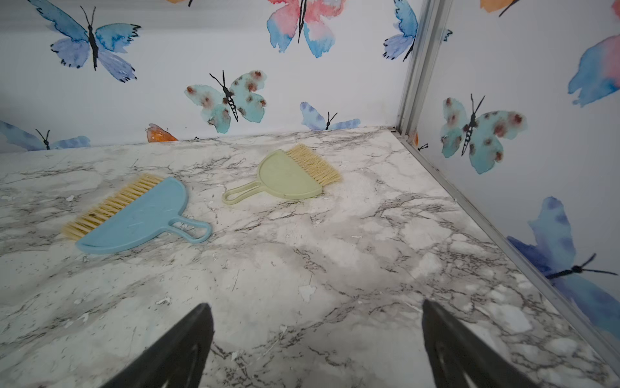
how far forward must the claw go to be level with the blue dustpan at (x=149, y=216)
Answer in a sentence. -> Only counting the approach direction, the blue dustpan at (x=149, y=216) is forward of the fingertip plane by 0.160 metres.
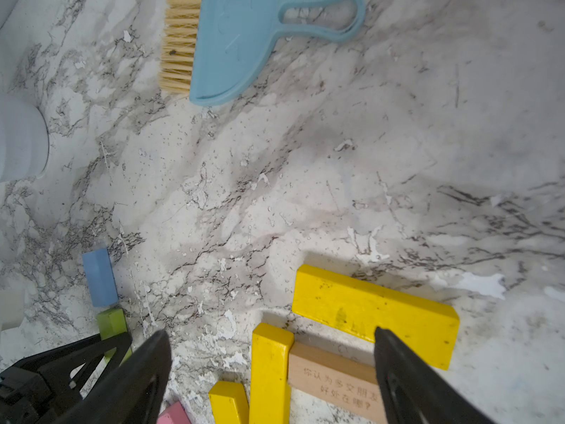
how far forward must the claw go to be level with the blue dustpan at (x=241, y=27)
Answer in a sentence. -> Only counting the approach direction, the blue dustpan at (x=241, y=27) is forward of the fingertip plane by 0.145 metres.
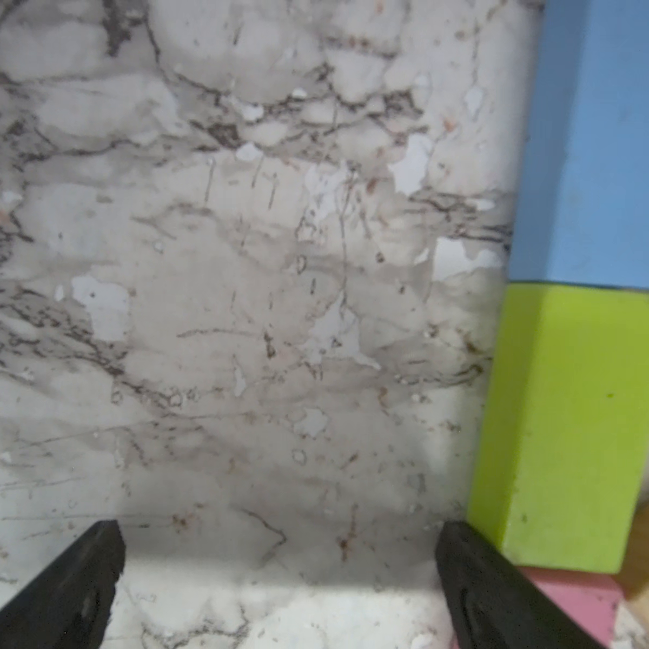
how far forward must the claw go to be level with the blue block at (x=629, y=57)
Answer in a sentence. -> Only counting the approach direction, the blue block at (x=629, y=57) is forward of the fingertip plane by 0.024 metres.
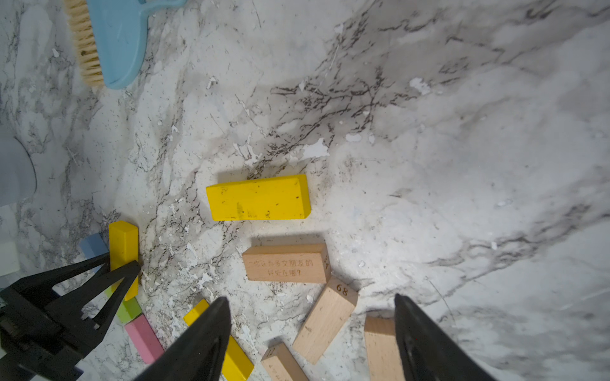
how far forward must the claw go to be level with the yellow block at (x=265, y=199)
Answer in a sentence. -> Only counting the approach direction, the yellow block at (x=265, y=199) is forward of the fingertip plane by 0.083 metres.
